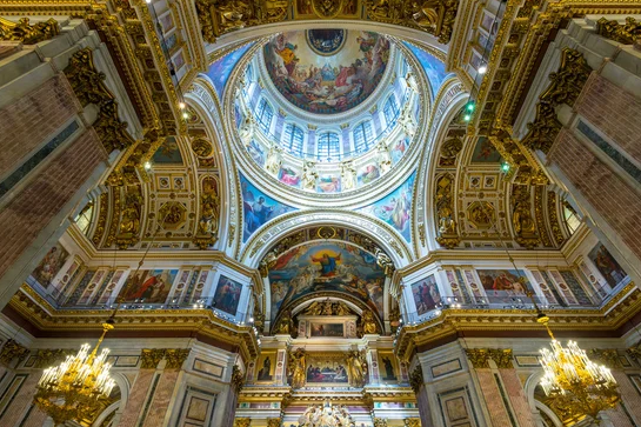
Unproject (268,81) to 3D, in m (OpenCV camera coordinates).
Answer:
(-3.14, -8.05, 20.48)

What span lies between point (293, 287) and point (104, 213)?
994 cm

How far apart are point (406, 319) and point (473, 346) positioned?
2.76 metres

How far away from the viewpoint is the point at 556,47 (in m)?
5.68

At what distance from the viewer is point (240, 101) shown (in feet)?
55.5

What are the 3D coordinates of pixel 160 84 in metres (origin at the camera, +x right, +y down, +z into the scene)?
(-3.19, -2.59, 6.78)

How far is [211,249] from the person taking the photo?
13.6 m

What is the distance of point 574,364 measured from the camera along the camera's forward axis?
722 cm

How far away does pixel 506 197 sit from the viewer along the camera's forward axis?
13906mm

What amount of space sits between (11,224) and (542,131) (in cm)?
860

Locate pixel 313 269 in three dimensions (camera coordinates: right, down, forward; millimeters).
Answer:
(-368, 3126, 18727)

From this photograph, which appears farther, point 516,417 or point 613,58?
point 516,417

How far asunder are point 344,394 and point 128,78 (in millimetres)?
15862

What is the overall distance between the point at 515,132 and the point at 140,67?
753cm

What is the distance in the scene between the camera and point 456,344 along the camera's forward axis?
1054cm

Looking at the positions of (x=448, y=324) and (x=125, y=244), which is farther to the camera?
(x=125, y=244)

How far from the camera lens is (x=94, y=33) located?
5.71 metres

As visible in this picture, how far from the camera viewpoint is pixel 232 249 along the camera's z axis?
47.0ft

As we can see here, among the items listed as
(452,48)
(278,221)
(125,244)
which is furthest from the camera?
(278,221)

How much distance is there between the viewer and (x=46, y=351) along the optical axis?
10.7m

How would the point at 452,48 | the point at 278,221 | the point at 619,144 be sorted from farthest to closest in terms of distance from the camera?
the point at 278,221
the point at 452,48
the point at 619,144

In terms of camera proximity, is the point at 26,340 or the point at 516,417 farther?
the point at 26,340

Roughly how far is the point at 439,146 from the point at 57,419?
1414 centimetres
